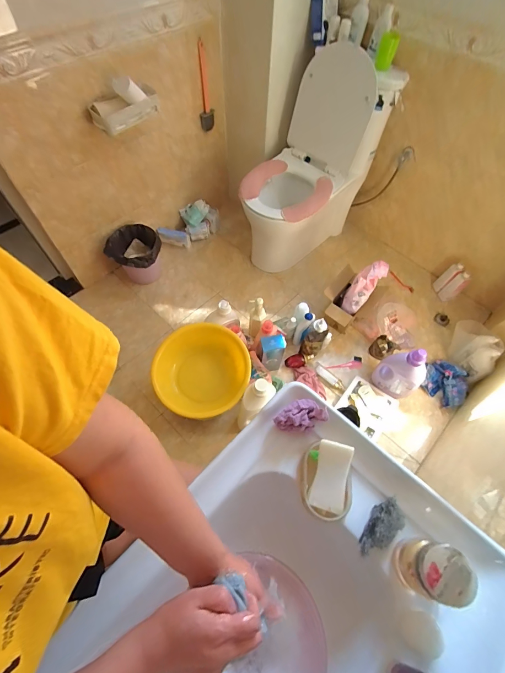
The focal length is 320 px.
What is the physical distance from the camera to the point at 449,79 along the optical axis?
1.20m

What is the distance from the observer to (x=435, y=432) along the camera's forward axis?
4.255 ft

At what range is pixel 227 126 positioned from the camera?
1.65 meters

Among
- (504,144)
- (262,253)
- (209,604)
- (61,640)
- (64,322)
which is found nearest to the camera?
(64,322)

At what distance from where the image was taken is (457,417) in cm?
127.0

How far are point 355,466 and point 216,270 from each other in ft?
4.59

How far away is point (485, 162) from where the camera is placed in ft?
4.32

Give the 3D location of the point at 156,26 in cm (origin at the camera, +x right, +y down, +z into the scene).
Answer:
(-35.9, -116.5, 119.9)

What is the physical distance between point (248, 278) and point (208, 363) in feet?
1.98

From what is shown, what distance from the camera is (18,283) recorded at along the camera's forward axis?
19.7cm

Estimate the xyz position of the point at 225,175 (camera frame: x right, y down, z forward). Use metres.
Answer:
(-0.162, -0.952, 1.890)

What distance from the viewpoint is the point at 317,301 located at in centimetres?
163.5

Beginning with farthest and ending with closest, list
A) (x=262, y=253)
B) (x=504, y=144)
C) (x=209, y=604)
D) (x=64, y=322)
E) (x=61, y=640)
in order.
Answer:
1. (x=262, y=253)
2. (x=504, y=144)
3. (x=61, y=640)
4. (x=209, y=604)
5. (x=64, y=322)

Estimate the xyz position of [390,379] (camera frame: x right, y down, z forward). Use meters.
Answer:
(0.564, 0.174, 1.303)

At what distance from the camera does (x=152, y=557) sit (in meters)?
0.51

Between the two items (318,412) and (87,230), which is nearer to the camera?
(318,412)

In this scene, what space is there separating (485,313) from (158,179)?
1.73m

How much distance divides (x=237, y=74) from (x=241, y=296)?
105.4cm

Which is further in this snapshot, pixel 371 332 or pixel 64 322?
pixel 371 332

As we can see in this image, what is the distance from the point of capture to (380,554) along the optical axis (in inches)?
20.40

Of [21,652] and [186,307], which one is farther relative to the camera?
[186,307]

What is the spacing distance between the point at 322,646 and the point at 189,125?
1.88 metres

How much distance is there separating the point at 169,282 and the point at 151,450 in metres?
1.49
